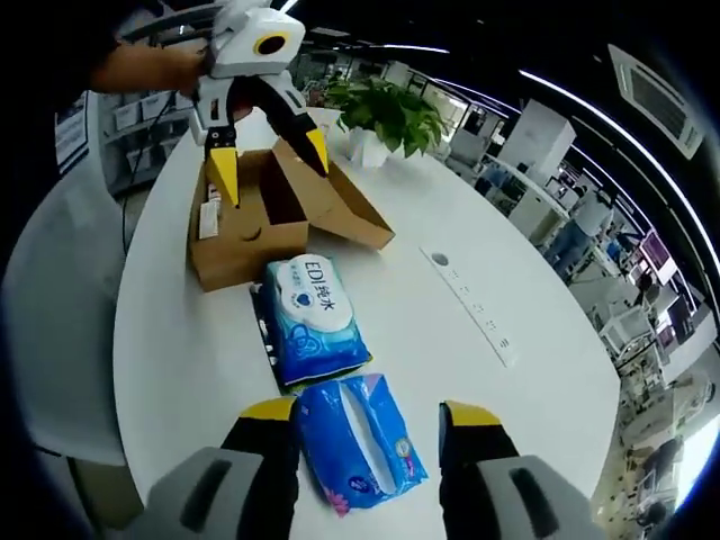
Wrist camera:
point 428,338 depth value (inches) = 13
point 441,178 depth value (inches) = 34
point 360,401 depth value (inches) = 8
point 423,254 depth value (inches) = 18
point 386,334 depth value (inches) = 13
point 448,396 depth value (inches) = 11
